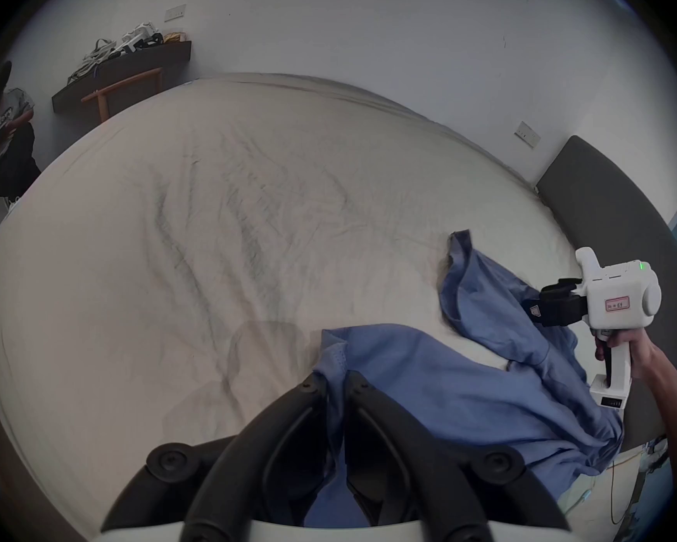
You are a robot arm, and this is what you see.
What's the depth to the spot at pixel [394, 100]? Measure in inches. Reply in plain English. In this image, the depth of the spot at pixel [394, 100] is roughly 34 in.
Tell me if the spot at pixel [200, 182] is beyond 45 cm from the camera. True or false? false
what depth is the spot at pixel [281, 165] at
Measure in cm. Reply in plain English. The depth of the spot at pixel [281, 165] is 28 cm.
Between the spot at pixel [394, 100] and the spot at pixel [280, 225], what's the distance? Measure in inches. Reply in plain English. The distance from the spot at pixel [394, 100] to the spot at pixel [280, 225] is 43 in.
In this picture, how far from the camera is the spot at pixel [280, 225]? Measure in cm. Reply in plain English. The spot at pixel [280, 225] appears at a camera distance of 22 cm.
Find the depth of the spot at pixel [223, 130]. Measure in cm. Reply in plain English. The spot at pixel [223, 130] has a depth from the camera of 32 cm.
